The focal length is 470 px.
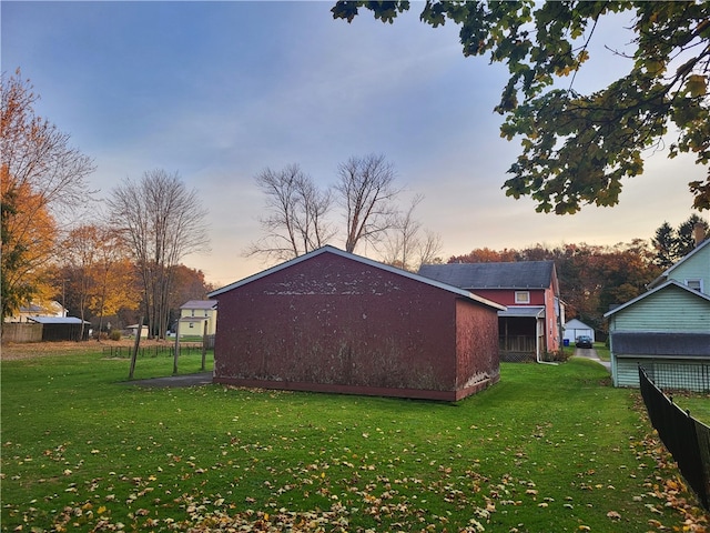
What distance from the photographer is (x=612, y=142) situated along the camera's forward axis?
17.5 ft

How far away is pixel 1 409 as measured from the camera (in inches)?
498

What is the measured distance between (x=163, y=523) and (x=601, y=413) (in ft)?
40.8

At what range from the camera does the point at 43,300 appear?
42812 millimetres

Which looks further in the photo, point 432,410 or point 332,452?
point 432,410

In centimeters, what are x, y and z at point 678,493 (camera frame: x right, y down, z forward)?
(447, 313, 651)

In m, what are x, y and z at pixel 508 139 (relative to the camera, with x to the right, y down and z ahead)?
(1.80, -1.49, 5.52)

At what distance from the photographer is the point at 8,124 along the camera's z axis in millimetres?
24594

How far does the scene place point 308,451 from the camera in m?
8.65

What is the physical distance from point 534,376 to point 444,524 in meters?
20.1

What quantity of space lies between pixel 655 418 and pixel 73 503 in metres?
10.9

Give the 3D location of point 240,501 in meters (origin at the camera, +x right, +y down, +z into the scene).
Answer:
(-1.49, 3.04, 6.11)

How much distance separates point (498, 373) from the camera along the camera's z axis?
71.0ft

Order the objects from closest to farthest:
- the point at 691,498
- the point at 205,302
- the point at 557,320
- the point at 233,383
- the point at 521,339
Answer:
the point at 691,498 < the point at 233,383 < the point at 521,339 < the point at 557,320 < the point at 205,302

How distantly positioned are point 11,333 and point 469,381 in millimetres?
39872

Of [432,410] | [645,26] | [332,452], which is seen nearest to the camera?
[645,26]

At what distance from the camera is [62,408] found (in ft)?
42.1

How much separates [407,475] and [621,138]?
5609 millimetres

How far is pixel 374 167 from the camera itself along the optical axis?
48.0 m

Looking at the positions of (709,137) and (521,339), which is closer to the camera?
(709,137)

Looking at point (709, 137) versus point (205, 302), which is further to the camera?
point (205, 302)

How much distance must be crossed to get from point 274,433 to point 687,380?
17588 millimetres

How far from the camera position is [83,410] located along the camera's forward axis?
1242 centimetres
